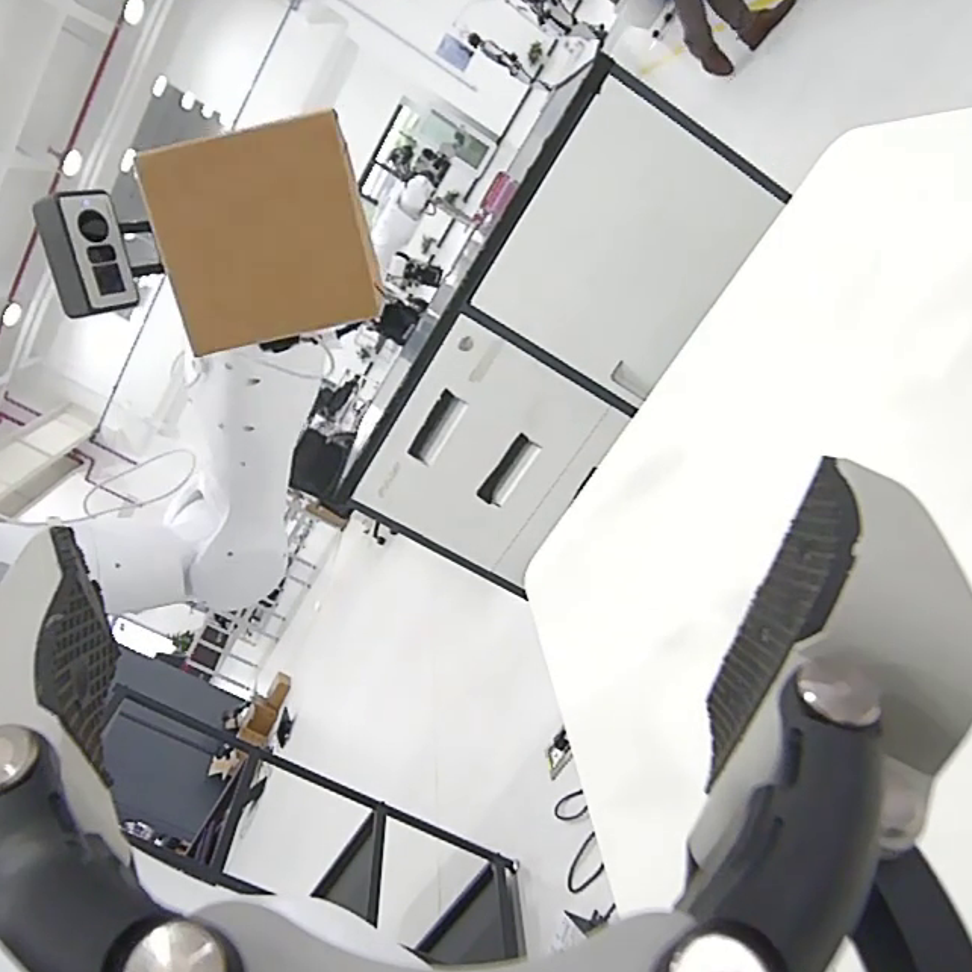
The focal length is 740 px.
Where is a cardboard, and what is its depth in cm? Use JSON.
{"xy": [255, 218], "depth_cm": 29.8}
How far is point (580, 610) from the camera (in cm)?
71.7
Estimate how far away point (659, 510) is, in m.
0.684
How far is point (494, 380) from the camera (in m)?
1.092
